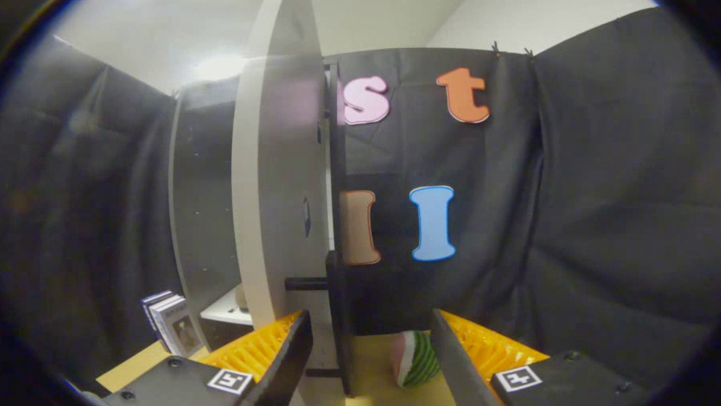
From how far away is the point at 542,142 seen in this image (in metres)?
0.658

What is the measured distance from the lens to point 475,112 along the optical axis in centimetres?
71.3

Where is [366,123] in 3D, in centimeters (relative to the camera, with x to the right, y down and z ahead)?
(1.5, -29.3, 80.3)

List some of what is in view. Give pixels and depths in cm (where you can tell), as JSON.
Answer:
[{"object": "shoe", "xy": [417, 357], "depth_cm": 52.2}, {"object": "white cabinet door", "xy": [276, 178]}, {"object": "white shelf", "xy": [224, 311], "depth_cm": 50.2}]

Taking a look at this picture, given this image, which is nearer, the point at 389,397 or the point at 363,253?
the point at 389,397

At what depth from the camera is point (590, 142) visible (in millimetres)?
474

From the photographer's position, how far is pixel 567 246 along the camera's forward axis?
21.69 inches

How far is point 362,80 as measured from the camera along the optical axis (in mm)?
797

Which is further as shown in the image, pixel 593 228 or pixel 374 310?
pixel 374 310

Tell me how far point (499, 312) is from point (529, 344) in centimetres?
19.7

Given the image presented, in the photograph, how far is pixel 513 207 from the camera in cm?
69.3

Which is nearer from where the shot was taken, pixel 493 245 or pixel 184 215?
pixel 184 215

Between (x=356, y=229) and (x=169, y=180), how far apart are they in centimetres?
56.6

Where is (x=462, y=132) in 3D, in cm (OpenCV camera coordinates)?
(30.9, -25.1, 73.4)

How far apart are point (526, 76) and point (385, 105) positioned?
50.7cm

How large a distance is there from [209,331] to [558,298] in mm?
964

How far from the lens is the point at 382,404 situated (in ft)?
1.515

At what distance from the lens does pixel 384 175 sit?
802 mm
